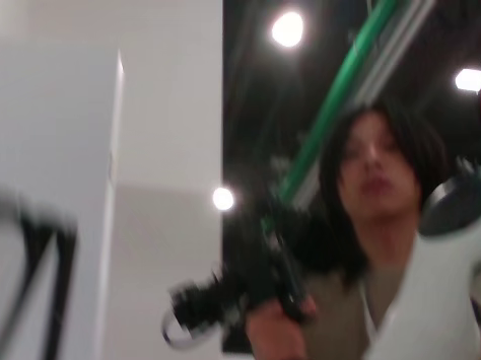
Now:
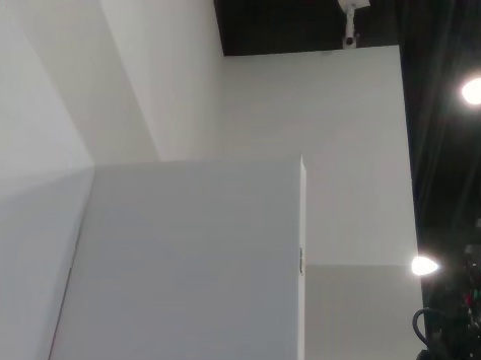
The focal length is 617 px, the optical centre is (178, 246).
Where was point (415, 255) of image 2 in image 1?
[218, 185]
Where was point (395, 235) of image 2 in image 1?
[201, 162]
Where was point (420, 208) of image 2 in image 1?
[223, 143]
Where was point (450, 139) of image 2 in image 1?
[256, 78]
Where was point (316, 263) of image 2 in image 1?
[128, 182]
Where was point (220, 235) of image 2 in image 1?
[24, 131]
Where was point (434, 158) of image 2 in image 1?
[241, 95]
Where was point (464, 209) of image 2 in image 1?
[261, 148]
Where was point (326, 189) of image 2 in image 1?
[140, 107]
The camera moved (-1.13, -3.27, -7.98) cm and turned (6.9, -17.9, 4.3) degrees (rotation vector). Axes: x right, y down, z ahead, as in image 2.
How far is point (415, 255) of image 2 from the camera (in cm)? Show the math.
Match in image 1: (218, 185)
Lens distortion: small
Without the rotation = (218, 185) rotated by (-6.9, 17.9, -4.3) degrees = (419, 248)
Parallax in y = 248 - 255 = -7 px, too small to triangulate
Depth ≈ 195.8 cm
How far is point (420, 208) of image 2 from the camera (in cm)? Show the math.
Match in image 1: (223, 143)
Lens distortion: small
Without the rotation = (223, 143) rotated by (-6.9, 17.9, -4.3) degrees = (420, 203)
Parallax in y = 203 - 208 = -5 px, too small to triangulate
Depth ≈ 406.2 cm
